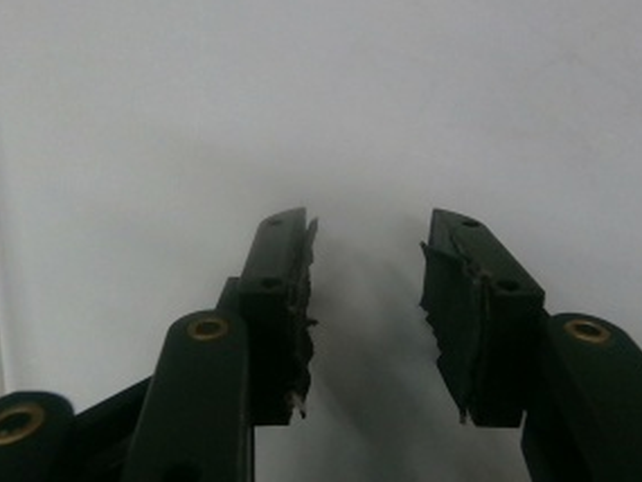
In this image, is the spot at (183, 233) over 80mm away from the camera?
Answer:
Yes
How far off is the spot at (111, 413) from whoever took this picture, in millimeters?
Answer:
I'd estimate 65mm.
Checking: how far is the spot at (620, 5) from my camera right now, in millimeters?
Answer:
I'd say 181mm.
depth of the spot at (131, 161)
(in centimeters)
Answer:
Approximately 15.4cm.
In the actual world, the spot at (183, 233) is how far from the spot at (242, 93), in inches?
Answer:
approx 2.1in
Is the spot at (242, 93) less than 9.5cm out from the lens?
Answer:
No
